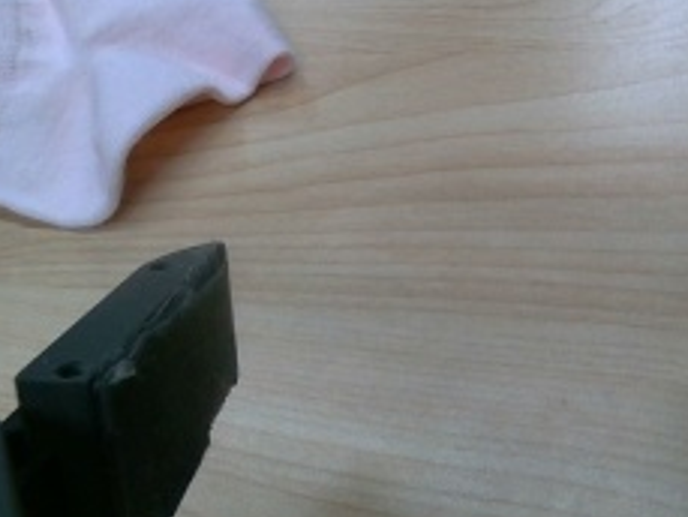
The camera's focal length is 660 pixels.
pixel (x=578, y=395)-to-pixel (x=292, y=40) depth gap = 9.2 centimetres.
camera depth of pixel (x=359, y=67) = 18.8 centimetres.
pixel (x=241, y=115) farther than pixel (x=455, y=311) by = 5.8 centimetres.
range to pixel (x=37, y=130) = 19.1 centimetres.
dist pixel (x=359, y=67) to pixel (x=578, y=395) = 11.5 centimetres.
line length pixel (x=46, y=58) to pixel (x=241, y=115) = 6.2 centimetres.
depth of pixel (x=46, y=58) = 20.2 centimetres.
